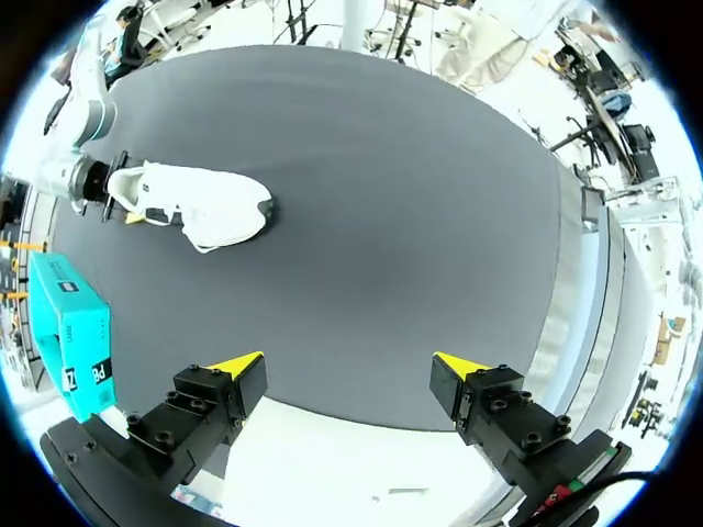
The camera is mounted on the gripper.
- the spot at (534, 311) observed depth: 0.35m
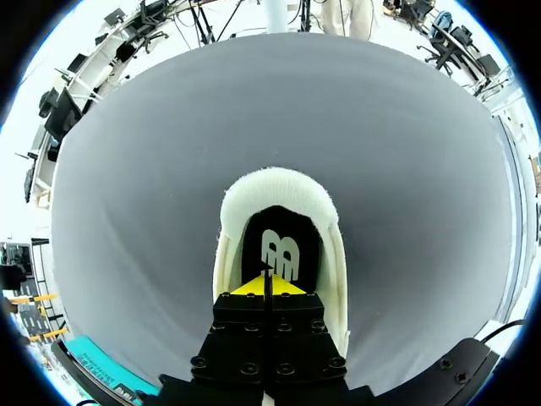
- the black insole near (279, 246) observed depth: 0.13m
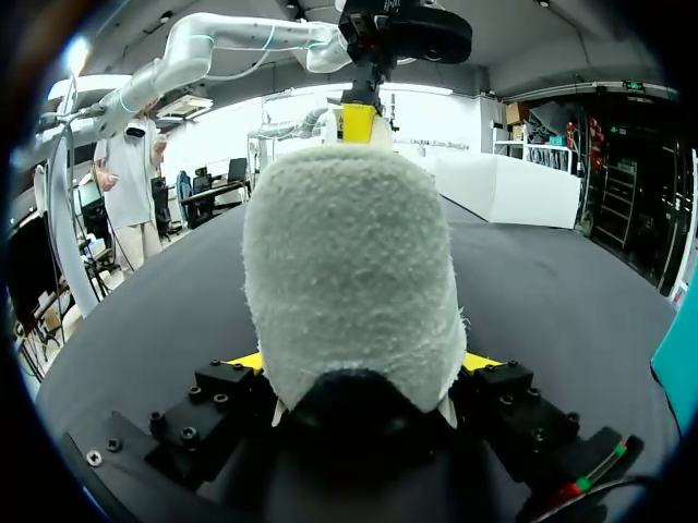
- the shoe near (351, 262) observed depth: 0.06m
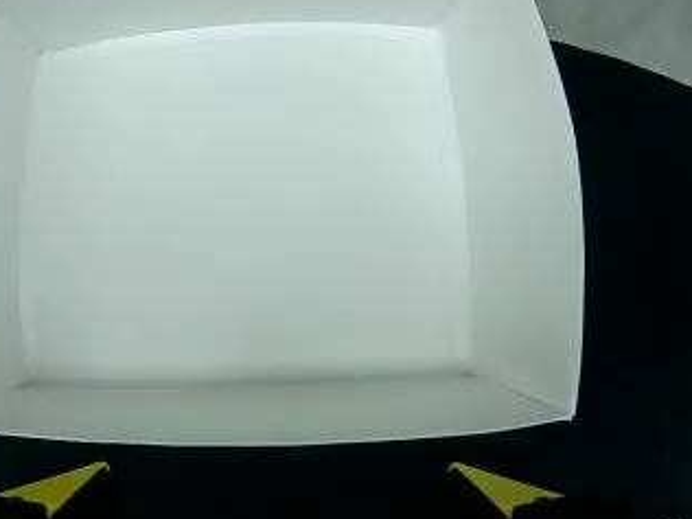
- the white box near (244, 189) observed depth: 0.34m
